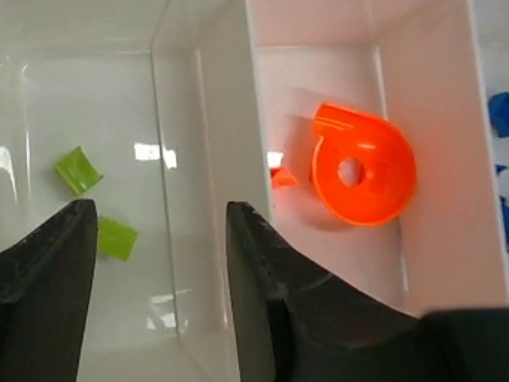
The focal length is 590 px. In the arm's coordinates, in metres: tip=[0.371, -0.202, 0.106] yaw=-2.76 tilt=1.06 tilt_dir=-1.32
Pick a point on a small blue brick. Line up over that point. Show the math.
Small blue brick: at (505, 108)
Spot straight below the gripper: (128, 225)
Offset right in the picture ≈ 0.183 m
Offset up in the picture ≈ 0.056 m
Picture right, in the arm's axes = (cos(yaw), sin(yaw)) = (cos(-2.76), sin(-2.76)) = (-0.928, -0.372)
Picture up, in the arm's axes = (-sin(yaw), cos(yaw)) = (0.372, -0.928)
Move = offset right × picture right + offset up × picture up = 0.183 × (-0.928, -0.372) + 0.056 × (0.372, -0.928) = (-0.149, -0.120) m
New position = tip + move = (0.371, -0.202) + (-0.149, -0.120) = (0.222, -0.322) m
Length of the move = √((-0.149)² + (-0.120)²) = 0.191 m
Lined up before moving (within 0.02 m)? 0.191 ≥ 0.02, so no
